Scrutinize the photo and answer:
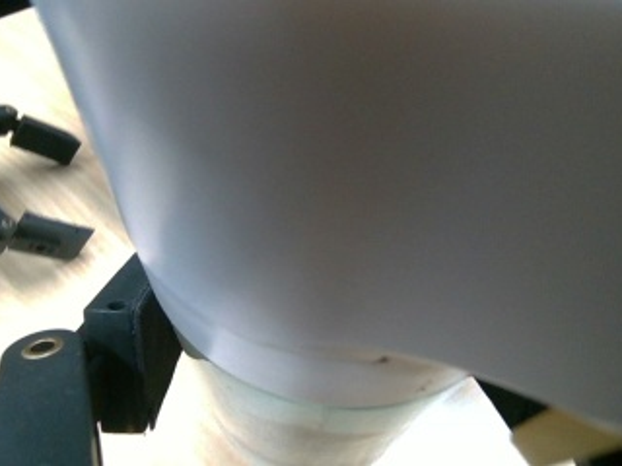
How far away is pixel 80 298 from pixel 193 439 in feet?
0.31

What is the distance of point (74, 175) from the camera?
28.2cm

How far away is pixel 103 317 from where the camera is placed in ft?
0.22

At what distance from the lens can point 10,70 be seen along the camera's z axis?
37.5 centimetres

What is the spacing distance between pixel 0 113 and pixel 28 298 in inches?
4.81

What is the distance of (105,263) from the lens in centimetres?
22.9

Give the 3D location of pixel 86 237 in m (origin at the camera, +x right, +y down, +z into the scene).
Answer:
(-0.122, 0.003, 0.220)

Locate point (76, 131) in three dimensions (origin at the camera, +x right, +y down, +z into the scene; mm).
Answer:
(-188, -82, 324)

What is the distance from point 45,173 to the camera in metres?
0.28

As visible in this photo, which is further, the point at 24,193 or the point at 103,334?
the point at 24,193

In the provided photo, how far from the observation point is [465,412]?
0.20 metres

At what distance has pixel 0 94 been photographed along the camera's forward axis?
35.0 centimetres

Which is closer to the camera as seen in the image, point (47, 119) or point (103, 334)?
point (103, 334)

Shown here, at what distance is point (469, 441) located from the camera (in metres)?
0.20

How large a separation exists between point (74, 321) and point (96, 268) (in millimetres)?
34

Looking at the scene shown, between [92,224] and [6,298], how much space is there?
2.50 inches
